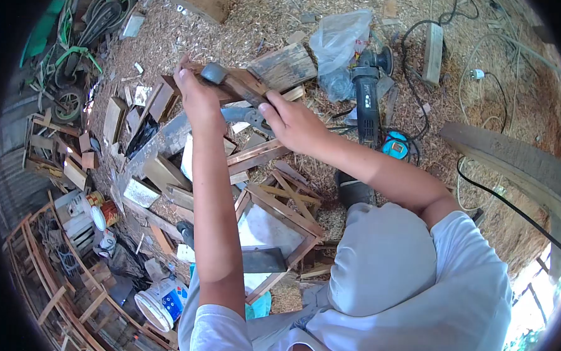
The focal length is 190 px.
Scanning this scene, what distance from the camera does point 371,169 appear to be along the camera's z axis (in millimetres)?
289

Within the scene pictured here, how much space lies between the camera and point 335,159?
0.310 metres

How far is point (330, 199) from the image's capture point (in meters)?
0.634

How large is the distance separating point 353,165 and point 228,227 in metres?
0.225

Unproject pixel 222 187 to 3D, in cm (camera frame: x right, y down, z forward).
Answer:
(-8.8, 1.8, 28.6)

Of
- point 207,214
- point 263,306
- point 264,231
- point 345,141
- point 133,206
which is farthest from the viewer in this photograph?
point 133,206

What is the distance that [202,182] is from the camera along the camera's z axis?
0.271 metres

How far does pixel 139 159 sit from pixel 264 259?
0.716 metres

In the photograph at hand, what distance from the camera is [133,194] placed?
0.792m

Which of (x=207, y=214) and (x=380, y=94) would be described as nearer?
(x=207, y=214)

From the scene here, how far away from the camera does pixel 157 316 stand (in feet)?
2.354

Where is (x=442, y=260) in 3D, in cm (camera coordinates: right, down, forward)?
(16.2, 8.6, 12.8)

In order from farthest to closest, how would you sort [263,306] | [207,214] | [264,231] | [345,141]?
[263,306] > [264,231] > [345,141] > [207,214]

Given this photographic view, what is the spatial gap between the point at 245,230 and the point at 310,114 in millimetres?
314

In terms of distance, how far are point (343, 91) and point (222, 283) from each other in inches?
21.10

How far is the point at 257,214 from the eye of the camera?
436 mm

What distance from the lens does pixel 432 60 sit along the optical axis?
0.322 metres

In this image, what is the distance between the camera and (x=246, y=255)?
45.4 centimetres

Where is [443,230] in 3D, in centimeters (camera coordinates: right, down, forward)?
(18.6, 6.4, 15.6)

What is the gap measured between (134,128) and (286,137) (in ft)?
2.612

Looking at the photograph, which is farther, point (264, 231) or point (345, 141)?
point (264, 231)

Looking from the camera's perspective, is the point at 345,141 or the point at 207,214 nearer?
the point at 207,214

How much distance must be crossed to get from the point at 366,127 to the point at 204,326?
1.807ft
